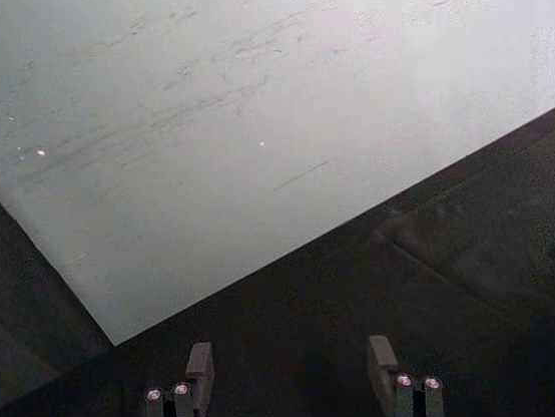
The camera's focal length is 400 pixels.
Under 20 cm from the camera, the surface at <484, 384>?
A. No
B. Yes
A. No
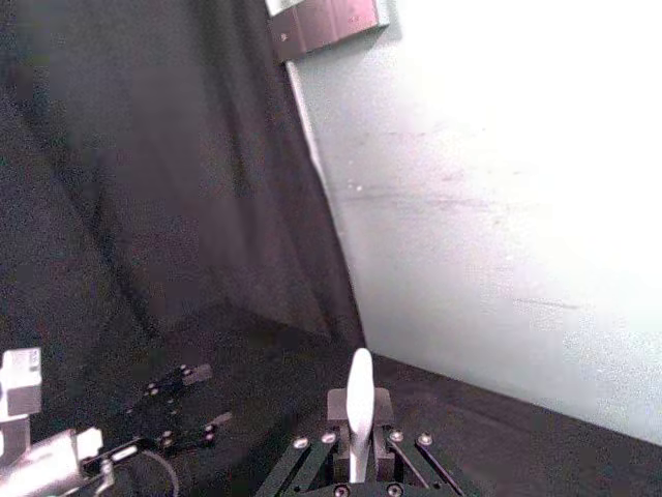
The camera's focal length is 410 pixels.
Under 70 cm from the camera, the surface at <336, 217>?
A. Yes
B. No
B. No
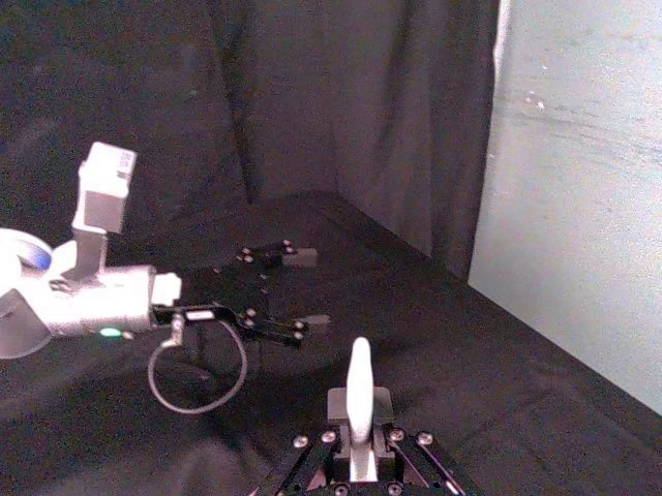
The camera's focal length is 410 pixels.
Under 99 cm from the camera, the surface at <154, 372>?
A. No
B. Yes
B. Yes
